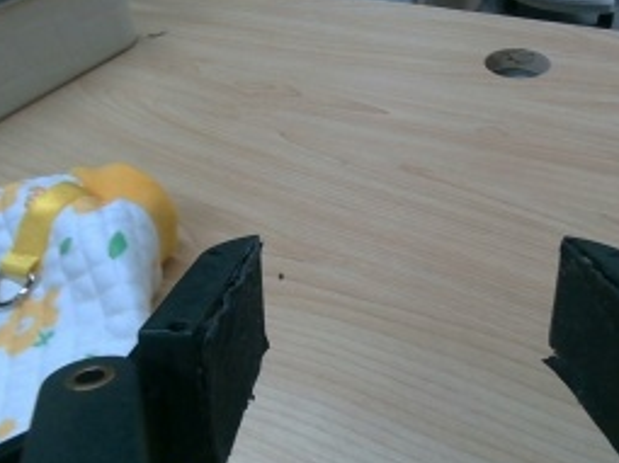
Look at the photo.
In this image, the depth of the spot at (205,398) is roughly 7 centimeters.
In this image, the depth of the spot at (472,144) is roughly 33 centimeters.
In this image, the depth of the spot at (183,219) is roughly 31 centimeters.
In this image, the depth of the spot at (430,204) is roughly 29 centimeters.
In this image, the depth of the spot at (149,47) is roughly 49 centimeters.
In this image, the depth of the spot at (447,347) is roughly 22 centimeters.
